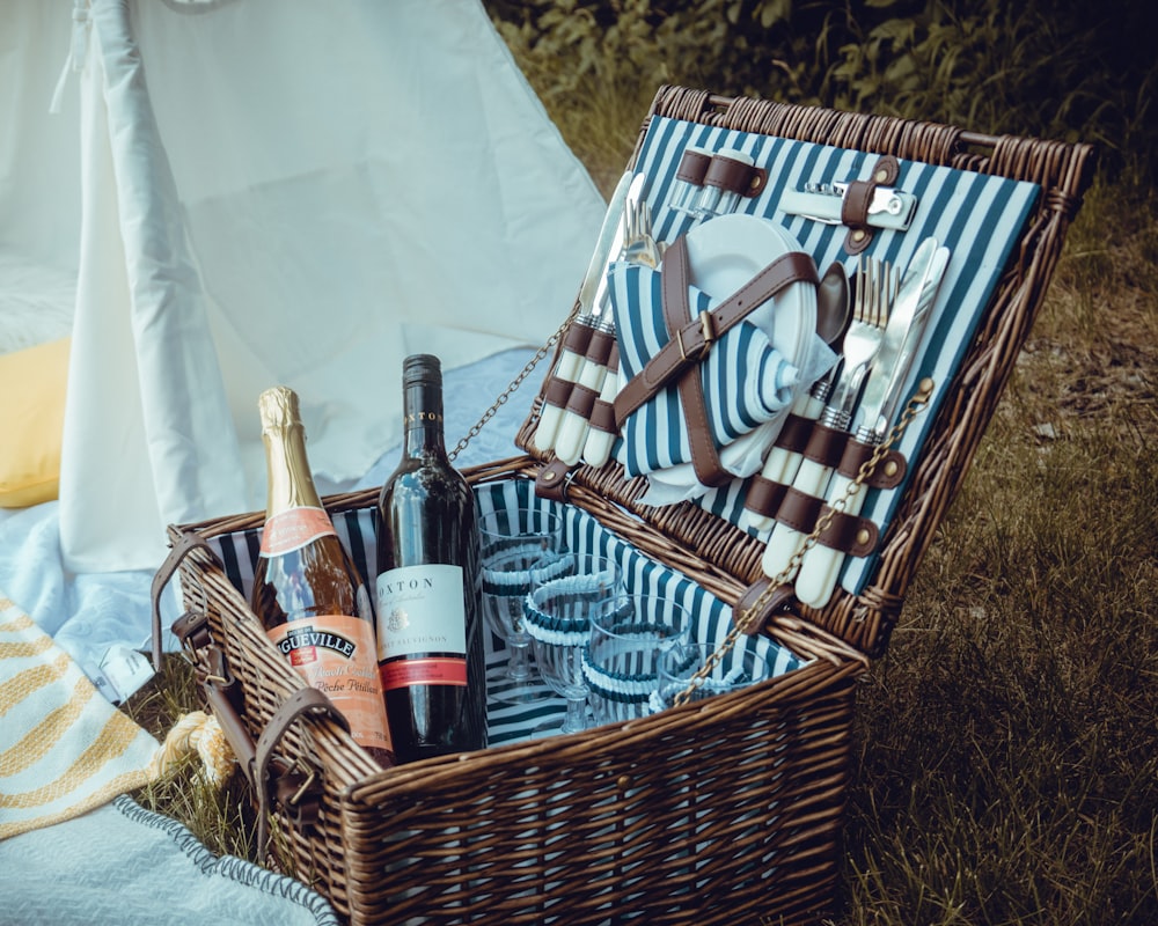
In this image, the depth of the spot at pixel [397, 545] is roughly 115cm.
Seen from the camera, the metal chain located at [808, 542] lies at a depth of 104cm.
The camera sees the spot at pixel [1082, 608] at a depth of 136cm.
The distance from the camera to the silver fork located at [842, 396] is 105cm.
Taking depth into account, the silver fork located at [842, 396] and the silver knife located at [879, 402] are 3cm apart.
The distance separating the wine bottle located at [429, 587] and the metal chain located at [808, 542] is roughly 24cm.
